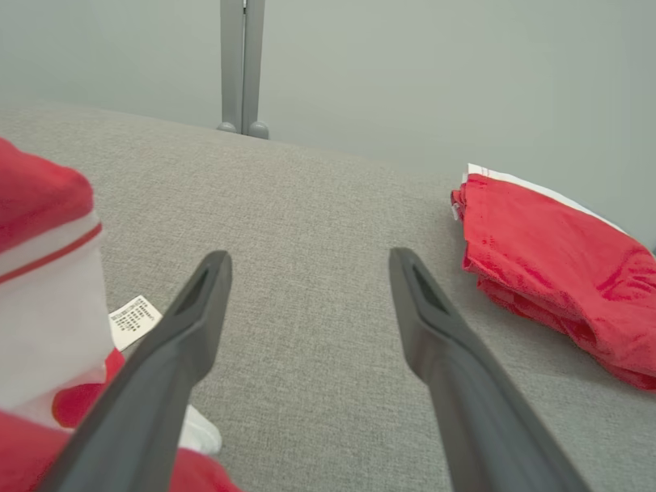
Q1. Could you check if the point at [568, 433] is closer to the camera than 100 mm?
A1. Nope

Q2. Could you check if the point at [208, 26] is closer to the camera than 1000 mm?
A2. Yep

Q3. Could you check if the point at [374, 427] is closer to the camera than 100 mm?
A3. Nope

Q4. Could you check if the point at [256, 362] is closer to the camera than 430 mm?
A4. Yep

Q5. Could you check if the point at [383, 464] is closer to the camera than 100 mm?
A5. Nope

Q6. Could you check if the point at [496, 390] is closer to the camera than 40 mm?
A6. Nope

